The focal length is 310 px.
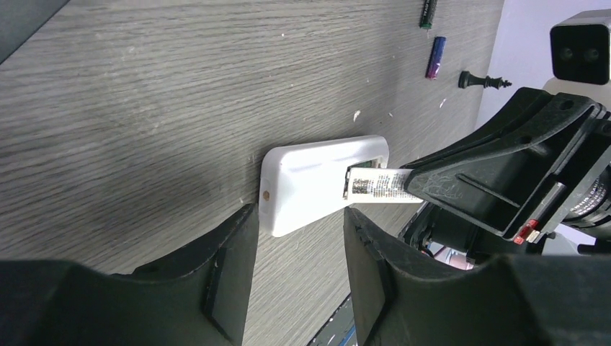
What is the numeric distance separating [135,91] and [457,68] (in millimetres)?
427

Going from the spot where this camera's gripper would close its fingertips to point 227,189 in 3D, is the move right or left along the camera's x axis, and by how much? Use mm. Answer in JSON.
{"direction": "left", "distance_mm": 35}

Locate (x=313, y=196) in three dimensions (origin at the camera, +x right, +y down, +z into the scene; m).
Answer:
(0.004, 0.013, 0.181)

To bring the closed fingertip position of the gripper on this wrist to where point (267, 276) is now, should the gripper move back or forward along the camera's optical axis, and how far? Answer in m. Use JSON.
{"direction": "forward", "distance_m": 0.050}

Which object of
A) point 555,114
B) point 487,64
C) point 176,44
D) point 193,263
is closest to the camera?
point 193,263

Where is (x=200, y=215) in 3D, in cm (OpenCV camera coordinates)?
(-4.8, 1.9, 14.3)

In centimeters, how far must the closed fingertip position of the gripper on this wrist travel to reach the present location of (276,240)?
5.4

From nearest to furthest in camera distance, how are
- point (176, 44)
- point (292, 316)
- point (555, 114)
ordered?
1. point (176, 44)
2. point (555, 114)
3. point (292, 316)

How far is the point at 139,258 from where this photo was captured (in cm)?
12.4

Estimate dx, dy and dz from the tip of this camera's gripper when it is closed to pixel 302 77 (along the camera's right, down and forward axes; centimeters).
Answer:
(0.1, -7.2, 2.5)

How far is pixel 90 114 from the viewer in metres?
0.10

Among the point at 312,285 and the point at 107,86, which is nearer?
the point at 107,86

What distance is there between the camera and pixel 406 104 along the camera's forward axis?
12.20 inches

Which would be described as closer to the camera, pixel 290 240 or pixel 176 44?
pixel 176 44

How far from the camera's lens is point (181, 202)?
13.3 centimetres

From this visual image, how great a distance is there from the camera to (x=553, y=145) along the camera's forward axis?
197 millimetres

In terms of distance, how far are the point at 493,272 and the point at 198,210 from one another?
4.99 inches

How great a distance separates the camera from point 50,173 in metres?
0.09

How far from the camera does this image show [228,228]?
0.361 feet

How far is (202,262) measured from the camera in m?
0.08

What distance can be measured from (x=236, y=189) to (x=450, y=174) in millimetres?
140

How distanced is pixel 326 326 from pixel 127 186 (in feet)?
0.81

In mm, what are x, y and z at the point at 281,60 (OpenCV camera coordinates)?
(-12, -58, 158)

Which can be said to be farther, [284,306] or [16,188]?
[284,306]

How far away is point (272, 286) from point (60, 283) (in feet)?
0.61

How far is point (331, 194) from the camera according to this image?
194 millimetres

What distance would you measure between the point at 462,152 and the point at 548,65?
0.53 meters
